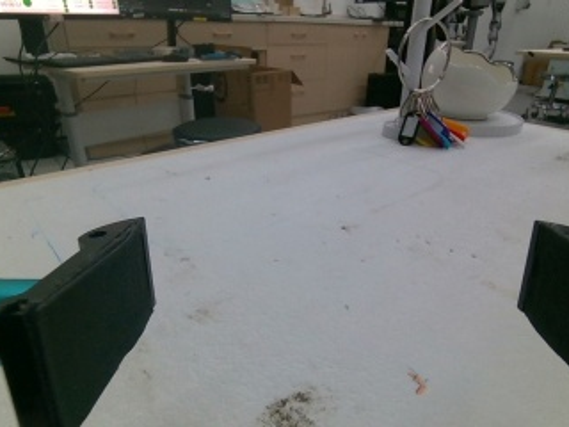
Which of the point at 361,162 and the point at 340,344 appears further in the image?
the point at 361,162

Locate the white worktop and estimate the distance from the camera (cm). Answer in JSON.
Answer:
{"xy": [320, 233], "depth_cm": 27.8}

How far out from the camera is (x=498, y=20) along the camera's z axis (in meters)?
2.97

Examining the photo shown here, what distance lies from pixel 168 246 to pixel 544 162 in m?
0.43

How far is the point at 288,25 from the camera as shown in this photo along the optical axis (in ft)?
8.61

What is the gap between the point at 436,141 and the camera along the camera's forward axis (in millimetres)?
487

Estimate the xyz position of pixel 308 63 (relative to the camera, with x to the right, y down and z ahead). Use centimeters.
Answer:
(17.8, -110.1, 282.0)

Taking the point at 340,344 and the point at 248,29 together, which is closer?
the point at 340,344

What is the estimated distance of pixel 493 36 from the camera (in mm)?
3014

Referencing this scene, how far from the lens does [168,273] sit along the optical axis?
23.1cm

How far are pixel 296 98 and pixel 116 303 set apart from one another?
9.605 ft

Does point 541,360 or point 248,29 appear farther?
point 248,29

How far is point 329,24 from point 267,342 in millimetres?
3029

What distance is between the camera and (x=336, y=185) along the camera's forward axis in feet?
1.19

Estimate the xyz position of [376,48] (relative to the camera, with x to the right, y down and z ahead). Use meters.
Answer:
(0.758, -1.358, 3.154)

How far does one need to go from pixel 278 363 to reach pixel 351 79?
10.530 feet

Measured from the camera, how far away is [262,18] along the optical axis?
2.50m

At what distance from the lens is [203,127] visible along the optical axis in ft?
4.46
